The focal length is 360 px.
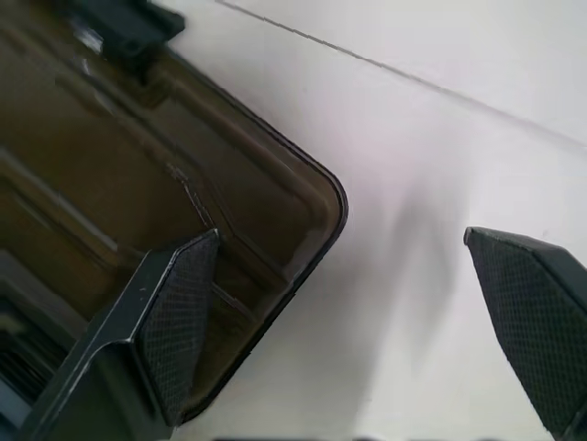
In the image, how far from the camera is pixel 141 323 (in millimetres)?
59

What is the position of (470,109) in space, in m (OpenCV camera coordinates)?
(0.070, -0.042, 0.139)

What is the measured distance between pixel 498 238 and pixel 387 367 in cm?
5.0

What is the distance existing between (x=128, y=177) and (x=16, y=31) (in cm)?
6.6

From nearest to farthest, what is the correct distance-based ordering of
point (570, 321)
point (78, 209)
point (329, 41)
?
1. point (570, 321)
2. point (78, 209)
3. point (329, 41)

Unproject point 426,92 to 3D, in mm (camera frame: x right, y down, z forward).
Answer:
(52, -49, 138)

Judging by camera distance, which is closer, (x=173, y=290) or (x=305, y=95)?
(x=173, y=290)

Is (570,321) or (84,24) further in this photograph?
(84,24)

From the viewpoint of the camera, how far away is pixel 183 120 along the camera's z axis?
0.362 feet

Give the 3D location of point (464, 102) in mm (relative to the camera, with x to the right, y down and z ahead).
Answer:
(67, -45, 139)

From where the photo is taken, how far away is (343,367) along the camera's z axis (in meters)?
0.10

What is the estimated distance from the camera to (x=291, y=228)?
0.10m

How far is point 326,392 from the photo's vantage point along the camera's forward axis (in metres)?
0.10

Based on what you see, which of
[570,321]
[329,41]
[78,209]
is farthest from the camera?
[329,41]

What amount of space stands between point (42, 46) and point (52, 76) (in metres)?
0.01

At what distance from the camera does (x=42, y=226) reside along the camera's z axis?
3.86 inches

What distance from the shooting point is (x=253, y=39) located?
132 mm

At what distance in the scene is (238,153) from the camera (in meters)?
0.11

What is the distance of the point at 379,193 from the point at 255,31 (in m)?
0.07

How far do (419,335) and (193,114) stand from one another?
0.10 meters

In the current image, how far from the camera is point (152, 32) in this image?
117 millimetres

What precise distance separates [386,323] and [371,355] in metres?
0.01

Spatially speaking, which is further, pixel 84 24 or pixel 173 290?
pixel 84 24
